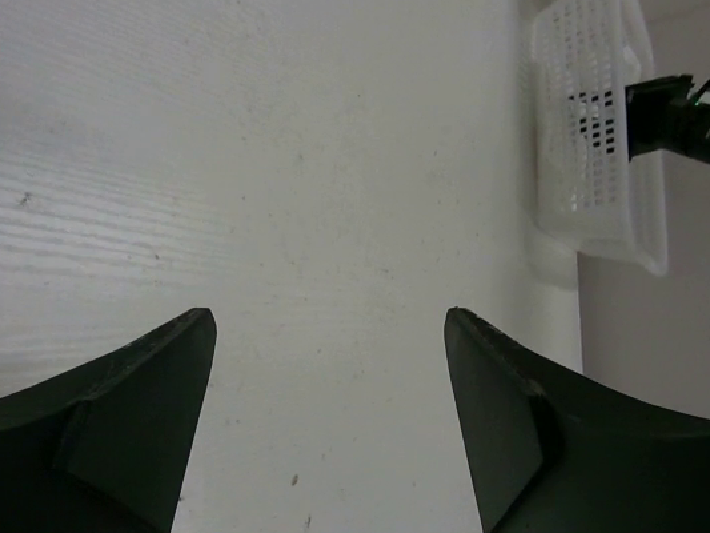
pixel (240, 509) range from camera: 25cm.
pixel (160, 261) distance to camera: 22cm.
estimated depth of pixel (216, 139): 25cm.
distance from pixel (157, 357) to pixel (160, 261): 12cm.
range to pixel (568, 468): 7cm.
